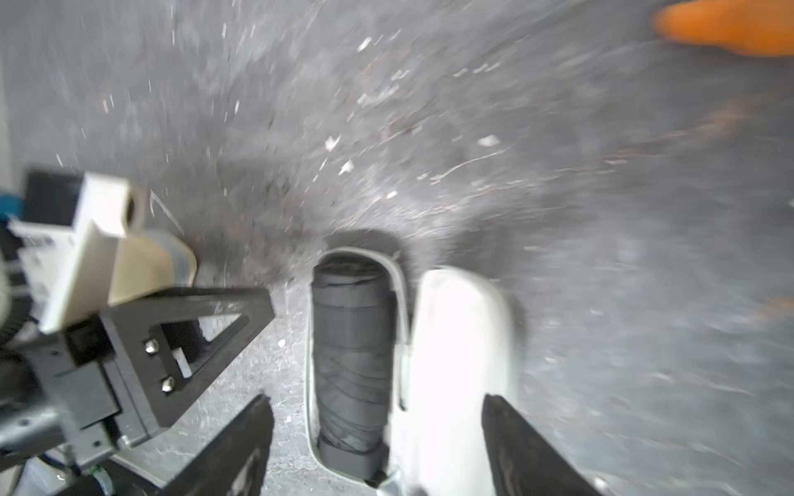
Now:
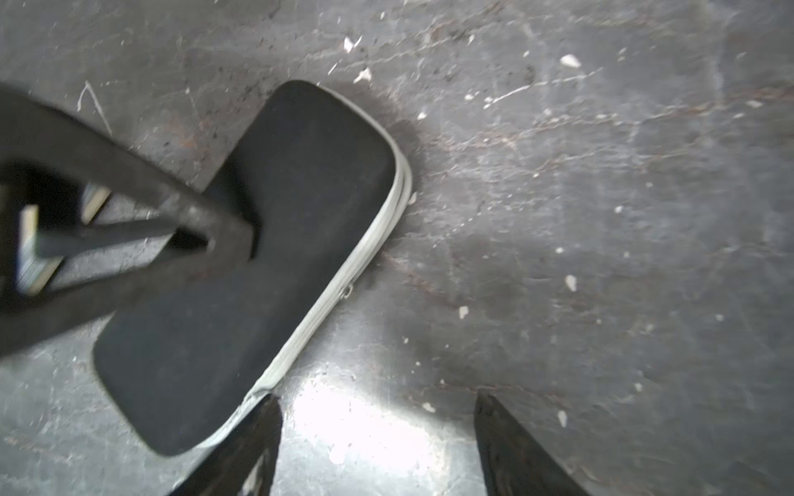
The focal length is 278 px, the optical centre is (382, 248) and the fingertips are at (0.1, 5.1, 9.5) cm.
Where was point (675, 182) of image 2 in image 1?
[565, 225]
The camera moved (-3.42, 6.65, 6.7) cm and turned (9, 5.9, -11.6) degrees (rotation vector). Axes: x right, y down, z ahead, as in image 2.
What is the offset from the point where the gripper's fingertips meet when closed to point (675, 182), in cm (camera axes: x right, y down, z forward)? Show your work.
Match in image 1: (565, 225)
Lens distortion: small
Without the rotation = (565, 225) rotated by (-9, -5.9, 11.6) degrees = (525, 301)
Shift in x = 525 − 675 = -150 px
Pixels from centre = 525 − 382 = 143 px
Depth = (focal length × move right − pixels from centre × move ahead) / shift = (278 × (-3.42) − 143 × 6.7) / (-150) = (-950.76 − 958.1) / (-150) = -1908.86 / (-150) = 12.7 cm
Right of the camera ≈ 13.5 cm
Down from the camera ≈ -2.8 cm
Offset = (right, down, depth) − fingertips = (13.5, -2.8, 12.7) − (0.1, 5.1, 9.5) = (13.4, -7.9, 3.2) cm
Between the fingers? no
